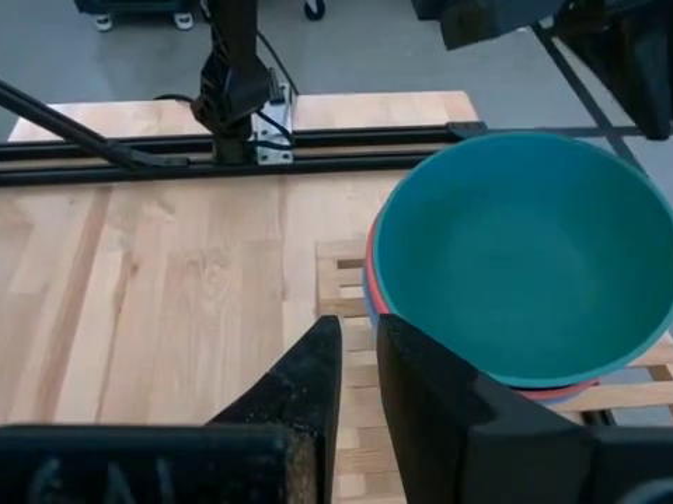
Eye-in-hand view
> Give me the range from the camera to point (619, 81). Answer in millimetres. Answer in JSON.
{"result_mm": 227}
> Which lies at a shorter distance from the camera: point (610, 340) or point (544, 100)? Answer in JSON.
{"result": "point (610, 340)"}
> How far is point (512, 461) from point (627, 158) (millimetres)? Answer in JSON.
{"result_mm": 2368}
> Relative to the camera, is point (596, 163) farther off than point (512, 461)? Answer in JSON.
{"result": true}
> Looking at this photo, what's the depth of point (627, 158) (millimetres)? Answer in JSON.
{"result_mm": 2020}
> If you measured straight from point (619, 81) to point (610, 340) with a ruler, what would you get (millimetres)? Answer in JSON.
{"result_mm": 128}
> Determine whether point (581, 261) is located at a distance greater than 100 mm from the camera. Answer in JSON.
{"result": true}
